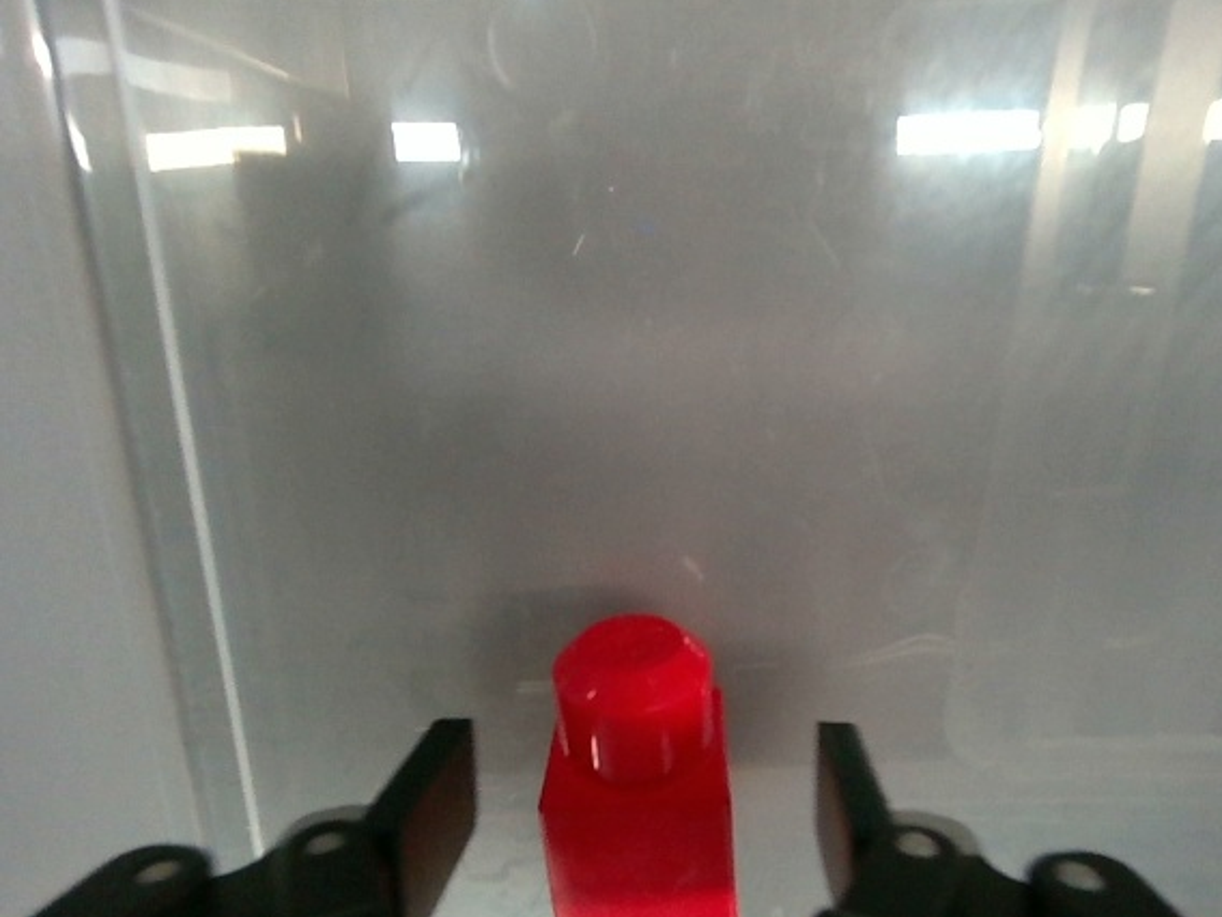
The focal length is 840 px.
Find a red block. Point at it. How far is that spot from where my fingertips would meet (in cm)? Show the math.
Where the fingertips would meet: pixel (642, 791), depth ≈ 16.4 cm
Red block: pixel (637, 791), depth ≈ 13.1 cm
Forward = object depth - fingertip depth = 13.1 - 16.4 = -3.3 cm
Right of the fingertips ≈ 0.1 cm
Down from the fingertips ≈ -1.3 cm
Distance = √(forward² + right² + down²) = √((-3.3)² + 0.1² + (-1.3)²) = 3.5 cm
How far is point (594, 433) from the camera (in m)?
0.146
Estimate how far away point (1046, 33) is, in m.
0.126
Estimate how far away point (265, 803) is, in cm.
17.2
